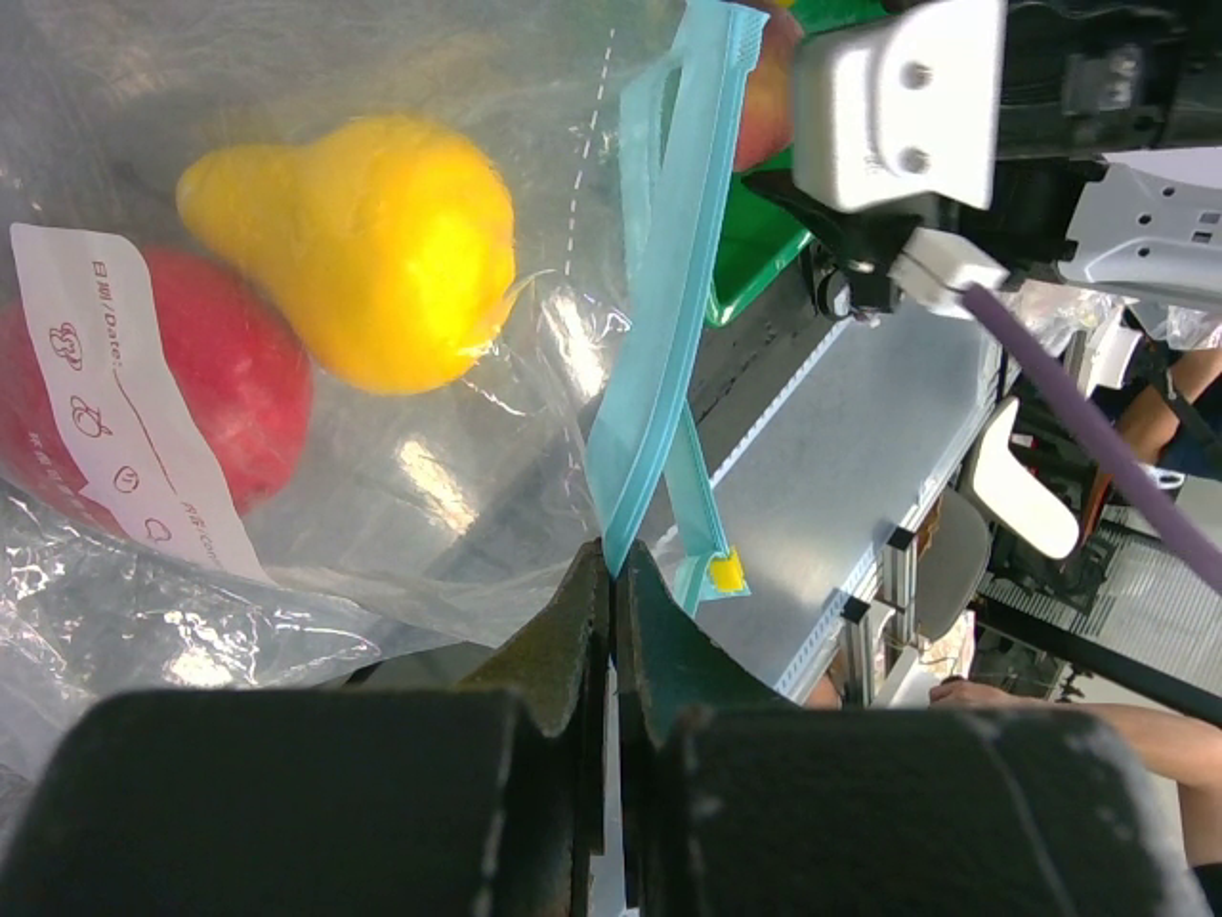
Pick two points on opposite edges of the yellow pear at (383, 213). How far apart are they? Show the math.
Physical span: about 6.4 cm
Edge pixels: (284, 312), (462, 136)
Apparent span = sqrt((462 - 284)^2 + (312 - 136)^2) = 250 px
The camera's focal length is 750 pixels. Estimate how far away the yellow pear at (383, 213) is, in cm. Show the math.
Depth = focal length * physical span / apparent span = 750 * 6.4 / 250 = 19.2 cm
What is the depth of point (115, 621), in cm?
24.8
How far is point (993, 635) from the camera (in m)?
4.058
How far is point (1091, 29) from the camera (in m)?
0.220
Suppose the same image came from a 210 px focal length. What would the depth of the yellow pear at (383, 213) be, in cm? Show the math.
Depth = focal length * physical span / apparent span = 210 * 6.4 / 250 = 5.4 cm
